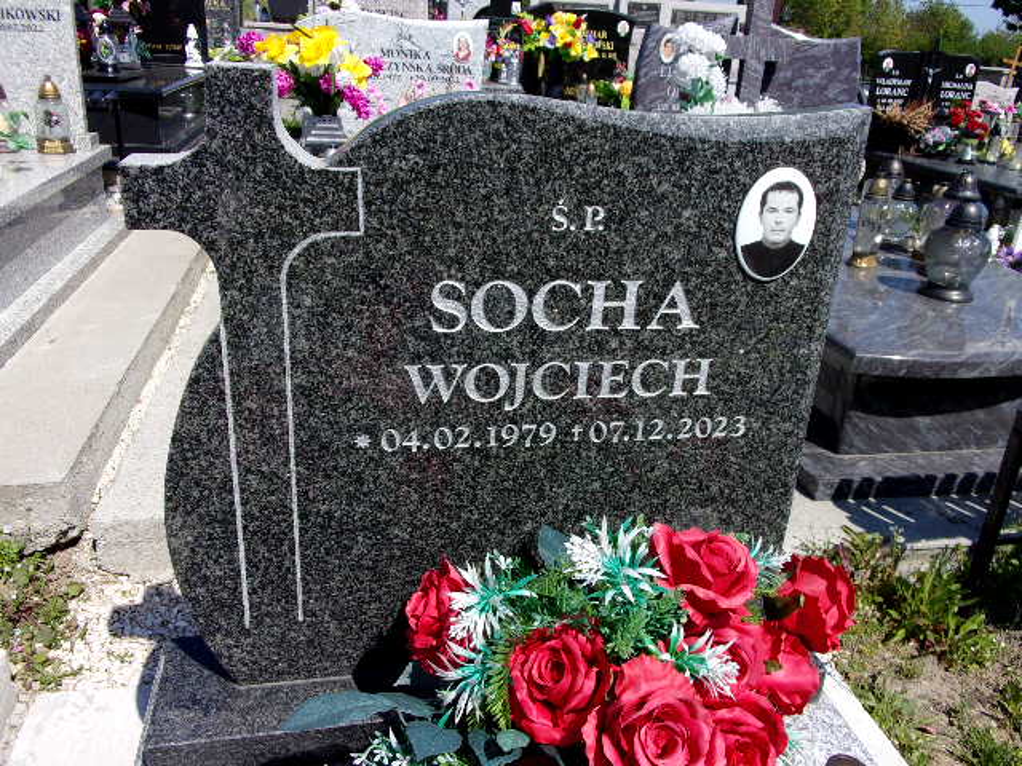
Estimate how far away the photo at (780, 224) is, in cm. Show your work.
Edges: (794, 167), (761, 281)
Physical size ~ 13.6 cm
Size in the image = sqrt((794 - 761)**2 + (281 - 167)**2) = 119 px
Focal length ~ 830 px
Distance from the camera = focal length * physical size / size in the image = 830 * 13.6 / 119 = 94.9 cm
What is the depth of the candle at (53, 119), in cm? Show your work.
Edges: (45, 75), (59, 154)
Physical size ~ 32.1 cm
Size in the image = sqrt((59 - 45)**2 + (154 - 75)**2) = 80 px
Distance from the camera = focal length * physical size / size in the image = 830 * 32.1 / 80 = 333.0 cm
